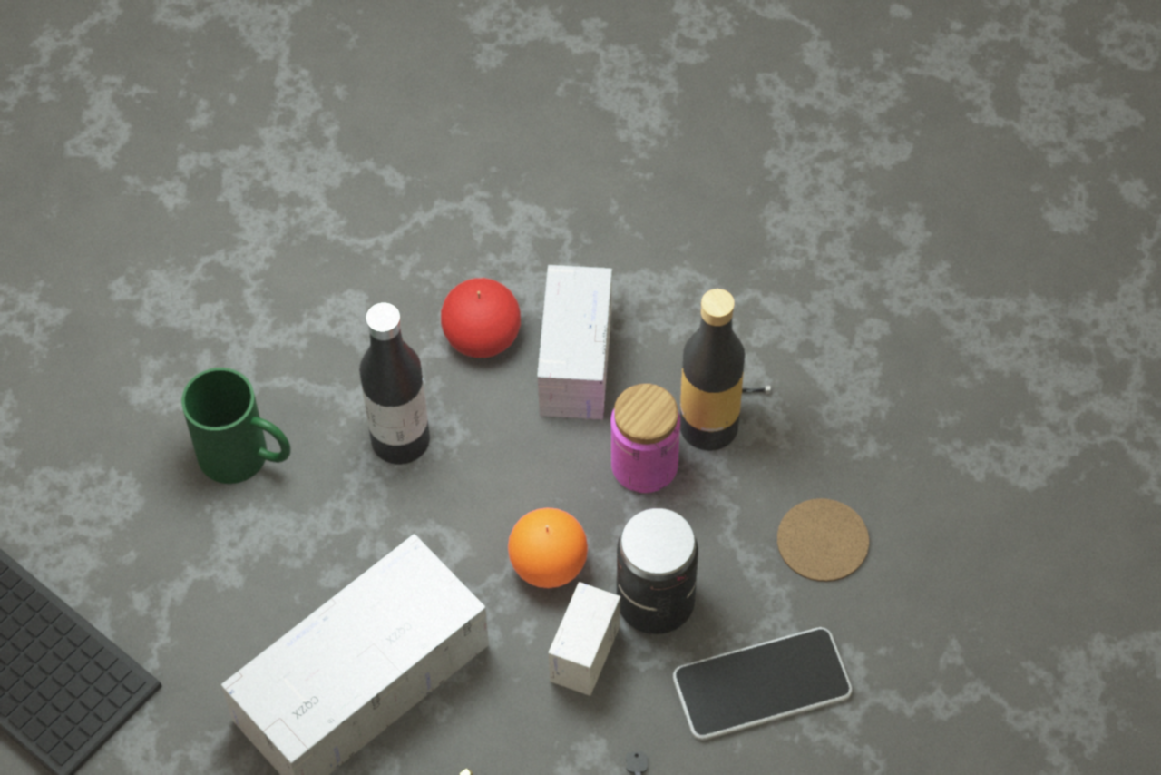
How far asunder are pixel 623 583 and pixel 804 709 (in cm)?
21.1

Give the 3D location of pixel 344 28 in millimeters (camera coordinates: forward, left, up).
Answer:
(2810, 265, 402)

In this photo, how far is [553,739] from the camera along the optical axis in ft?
7.789

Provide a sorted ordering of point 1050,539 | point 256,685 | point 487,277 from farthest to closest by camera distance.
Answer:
1. point 487,277
2. point 1050,539
3. point 256,685

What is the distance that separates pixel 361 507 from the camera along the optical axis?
250.2 centimetres

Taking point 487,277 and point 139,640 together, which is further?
point 487,277

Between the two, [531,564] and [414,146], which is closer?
[531,564]

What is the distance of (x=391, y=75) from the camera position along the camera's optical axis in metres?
2.776

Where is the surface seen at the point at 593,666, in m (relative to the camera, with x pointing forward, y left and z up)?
(2.357, -0.012, -0.262)

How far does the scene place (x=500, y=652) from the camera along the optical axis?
2420 millimetres

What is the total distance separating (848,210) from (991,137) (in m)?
0.187

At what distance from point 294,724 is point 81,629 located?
0.866 ft

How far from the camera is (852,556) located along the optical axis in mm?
2465

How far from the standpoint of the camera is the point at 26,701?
238.0cm

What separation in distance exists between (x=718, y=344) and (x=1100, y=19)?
28.44 inches

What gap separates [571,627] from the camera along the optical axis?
7.742ft

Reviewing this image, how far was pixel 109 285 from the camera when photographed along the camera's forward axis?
8.657 ft

